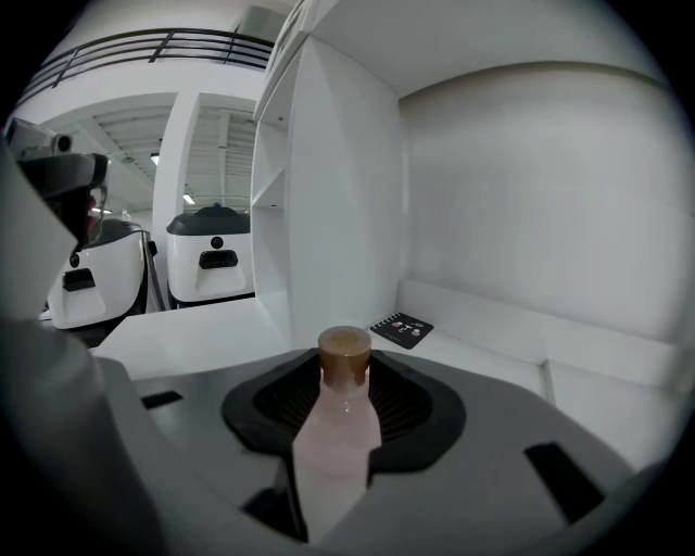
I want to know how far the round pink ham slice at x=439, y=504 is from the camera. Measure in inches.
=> Round pink ham slice not visible.
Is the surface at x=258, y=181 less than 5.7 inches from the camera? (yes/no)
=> No.
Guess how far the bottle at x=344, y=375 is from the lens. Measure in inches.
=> ~3.6 inches.
